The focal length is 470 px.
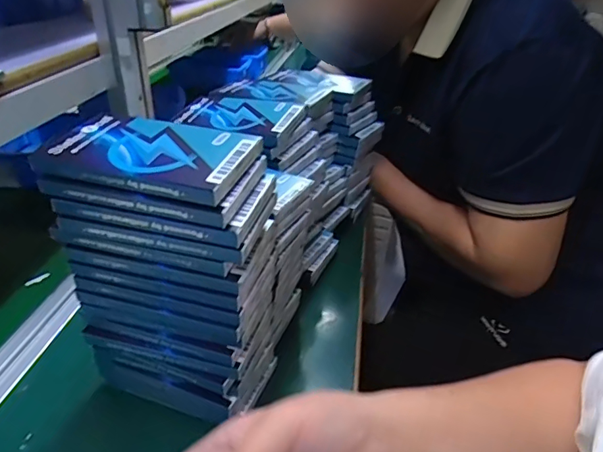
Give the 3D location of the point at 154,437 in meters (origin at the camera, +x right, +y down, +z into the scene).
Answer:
(-0.124, 0.179, 0.395)

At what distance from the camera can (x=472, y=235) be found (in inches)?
21.69

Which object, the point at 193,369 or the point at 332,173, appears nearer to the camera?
the point at 193,369

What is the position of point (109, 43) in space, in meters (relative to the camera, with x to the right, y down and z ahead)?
(-0.224, -0.213, 0.548)

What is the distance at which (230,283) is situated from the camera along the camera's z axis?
1.017 ft

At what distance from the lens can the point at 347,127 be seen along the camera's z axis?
1.947ft

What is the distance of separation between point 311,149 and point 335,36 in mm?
440

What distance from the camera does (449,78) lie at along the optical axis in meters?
0.556

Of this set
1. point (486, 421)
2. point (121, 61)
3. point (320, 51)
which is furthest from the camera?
point (320, 51)

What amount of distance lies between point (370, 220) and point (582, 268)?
0.452m

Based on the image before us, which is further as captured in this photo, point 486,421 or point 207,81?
point 207,81

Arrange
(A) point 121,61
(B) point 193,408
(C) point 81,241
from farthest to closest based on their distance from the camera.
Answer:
(A) point 121,61 → (B) point 193,408 → (C) point 81,241

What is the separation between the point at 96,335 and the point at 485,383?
29.1cm

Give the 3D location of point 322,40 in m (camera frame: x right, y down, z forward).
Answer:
(0.041, -0.356, 0.901)

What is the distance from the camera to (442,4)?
0.619m

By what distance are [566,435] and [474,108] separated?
1.122 ft

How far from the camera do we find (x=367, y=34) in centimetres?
78.5

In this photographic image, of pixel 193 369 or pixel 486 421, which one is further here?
pixel 193 369

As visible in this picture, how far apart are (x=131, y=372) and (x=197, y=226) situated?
17.1 centimetres

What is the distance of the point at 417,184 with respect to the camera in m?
0.662

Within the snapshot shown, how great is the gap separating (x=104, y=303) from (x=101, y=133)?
0.125m

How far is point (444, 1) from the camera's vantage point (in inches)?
24.04

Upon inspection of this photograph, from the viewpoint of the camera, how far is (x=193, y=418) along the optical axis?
395 mm
